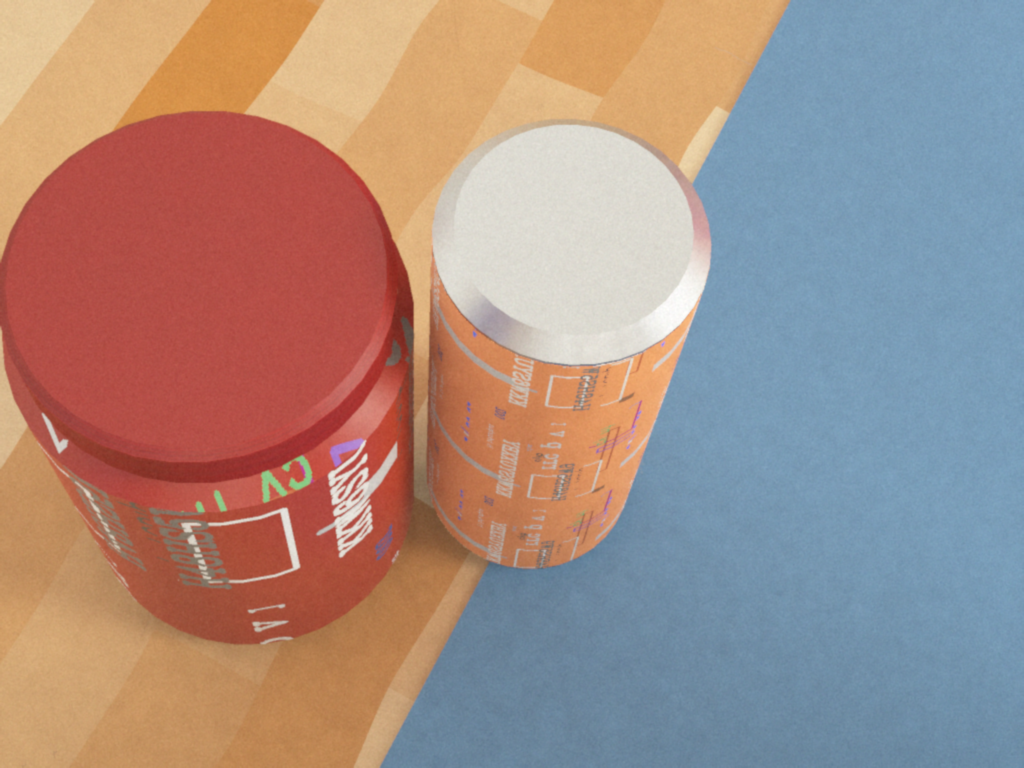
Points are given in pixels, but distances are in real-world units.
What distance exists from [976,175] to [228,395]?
26.5cm

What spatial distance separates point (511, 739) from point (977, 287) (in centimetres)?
18.5

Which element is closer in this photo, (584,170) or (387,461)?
(584,170)

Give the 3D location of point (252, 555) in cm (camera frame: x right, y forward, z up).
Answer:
(-5.4, 32.7, -3.6)

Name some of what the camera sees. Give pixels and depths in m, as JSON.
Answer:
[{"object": "jar", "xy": [219, 369], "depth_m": 0.290}]

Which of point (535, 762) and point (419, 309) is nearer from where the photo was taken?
point (535, 762)

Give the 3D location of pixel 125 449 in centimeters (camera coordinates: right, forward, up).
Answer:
(-7.0, 28.4, -1.2)

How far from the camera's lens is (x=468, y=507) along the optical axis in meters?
0.376

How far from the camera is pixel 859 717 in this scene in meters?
0.397

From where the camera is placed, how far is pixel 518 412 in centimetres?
31.2

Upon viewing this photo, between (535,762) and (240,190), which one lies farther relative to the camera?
(535,762)

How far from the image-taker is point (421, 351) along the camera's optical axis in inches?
17.00

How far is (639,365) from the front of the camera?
296 millimetres

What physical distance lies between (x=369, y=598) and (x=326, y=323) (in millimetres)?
126

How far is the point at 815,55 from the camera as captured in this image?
0.478 m

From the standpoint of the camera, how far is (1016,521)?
42.0 cm

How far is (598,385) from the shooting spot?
29.8cm

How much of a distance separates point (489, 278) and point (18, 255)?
3.51 inches
